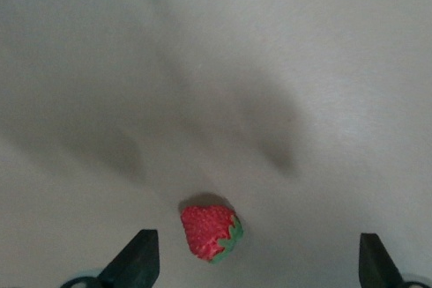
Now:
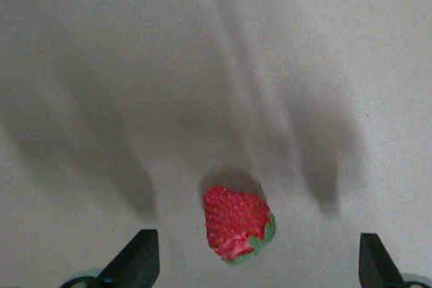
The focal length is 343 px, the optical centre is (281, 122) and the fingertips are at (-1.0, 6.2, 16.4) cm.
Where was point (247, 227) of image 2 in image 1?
[215, 232]
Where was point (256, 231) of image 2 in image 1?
[223, 233]
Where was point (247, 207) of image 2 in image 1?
[212, 217]
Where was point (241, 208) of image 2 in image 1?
[207, 219]
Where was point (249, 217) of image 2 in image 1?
[214, 225]
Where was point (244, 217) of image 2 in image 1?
[211, 226]
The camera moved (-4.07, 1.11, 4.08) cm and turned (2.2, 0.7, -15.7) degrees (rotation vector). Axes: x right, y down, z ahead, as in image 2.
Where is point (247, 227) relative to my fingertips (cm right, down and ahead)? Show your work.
Same point in image 1: (215, 232)
Lens distortion: small
With the camera's turn undone = (215, 232) rotated by (-2.2, -0.7, 15.7) degrees = (180, 224)
Parallax in x = 180 - 247 = -67 px
Pixels from centre = 180 - 281 = -101 px
Depth = (focal length × move right - pixels from centre × move ahead) / parallax = (343 × (-4.07) - (-101) × 4.08) / (-67) = (-1396.01 - (-412.08)) / (-67) = -983.93 / (-67) = 14.7 cm
Right of the camera = (x - centre x) × depth / focal length = (247 - 281) × 14.7 / 343 = -1.5 cm
Down from the camera = (y - centre y) × depth / focal length = (227 - 122) × 14.7 / 343 = 4.5 cm
Offset = (right, down, depth) - fingertips = (-1.5, 4.5, 14.7) - (-1.0, 6.2, 16.4) = (-0.5, -1.7, -1.7) cm
Would the fingertips close on that exact spot? no
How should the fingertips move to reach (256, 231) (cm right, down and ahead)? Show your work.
Same point in image 1: (223, 233)
Lens distortion: small
With the camera's turn undone = (223, 233) rotated by (-2.2, -0.7, 15.7) degrees = (188, 227)
Parallax in x = 188 - 256 = -68 px
Pixels from centre = 188 - 281 = -93 px
Depth = (focal length × move right - pixels from centre × move ahead) / parallax = (343 × (-4.07) - (-93) × 4.08) / (-68) = (-1396.01 - (-379.44)) / (-68) = -1016.57 / (-68) = 14.9 cm
Right of the camera = (x - centre x) × depth / focal length = (256 - 281) × 14.9 / 343 = -1.1 cm
Down from the camera = (y - centre y) × depth / focal length = (231 - 122) × 14.9 / 343 = 4.7 cm
Offset = (right, down, depth) - fingertips = (-1.1, 4.7, 14.9) - (-1.0, 6.2, 16.4) = (-0.1, -1.5, -1.5) cm
Would the fingertips close on that exact spot? maybe
